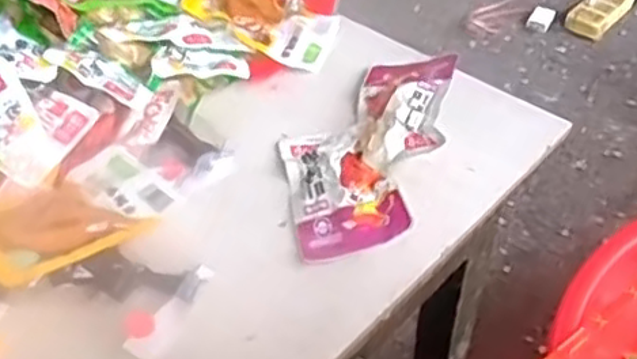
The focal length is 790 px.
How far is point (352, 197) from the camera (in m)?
0.591
